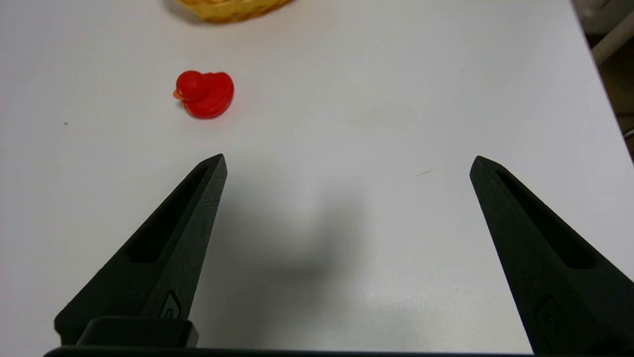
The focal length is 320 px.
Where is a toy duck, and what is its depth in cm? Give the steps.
Location: (203, 90)
Edge pixels: (173, 93), (232, 97)
Apparent size = sqrt((232 - 173)**2 + (97 - 93)**2) = 59 px
Actual size ~ 5.0 cm
Distance from the camera = focal length * actual size / apparent size = 320 * 5.0 / 59 = 27.1 cm
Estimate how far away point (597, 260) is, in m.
0.074
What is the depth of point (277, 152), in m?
0.296
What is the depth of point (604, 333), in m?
0.063
